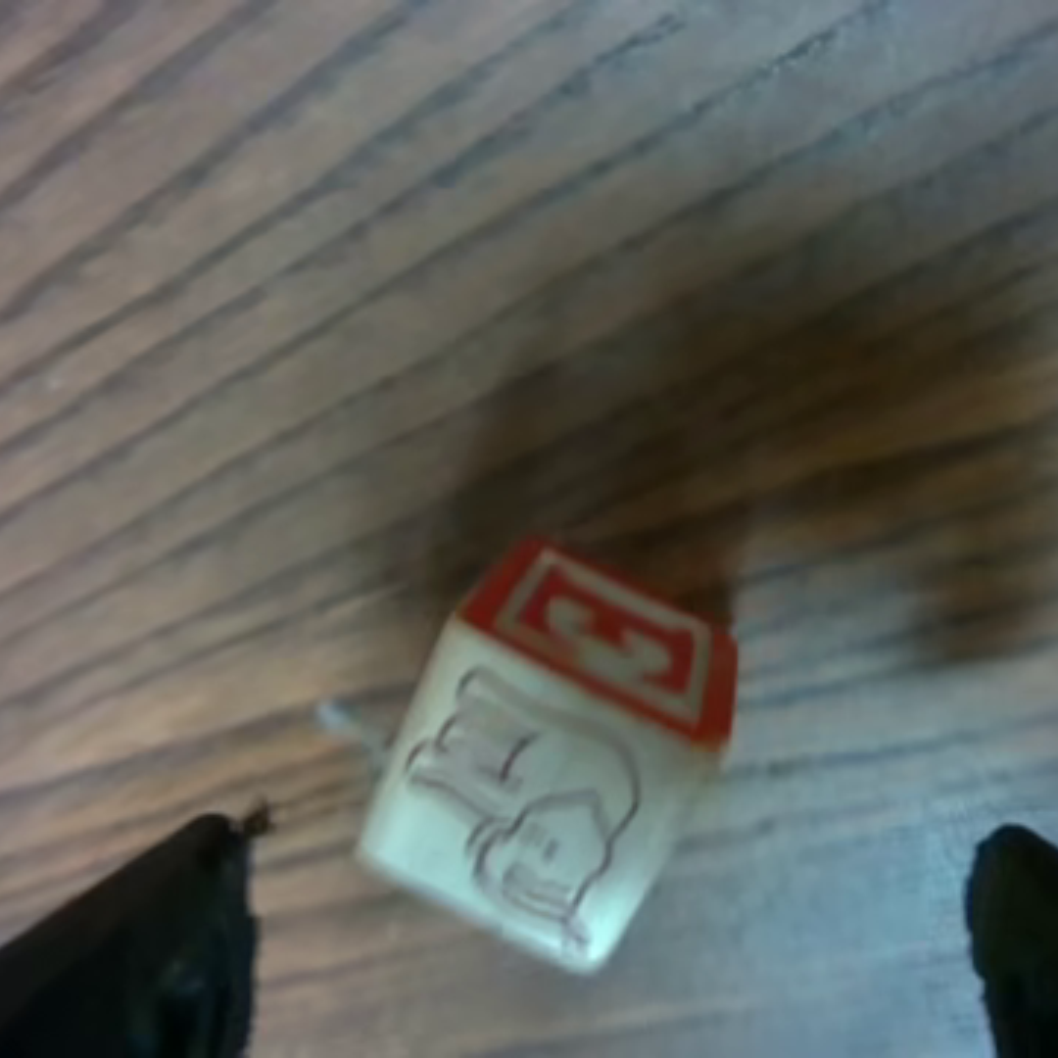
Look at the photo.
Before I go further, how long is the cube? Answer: 1.6 inches
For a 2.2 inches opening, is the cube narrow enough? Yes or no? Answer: yes
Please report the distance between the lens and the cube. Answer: 3.6 inches
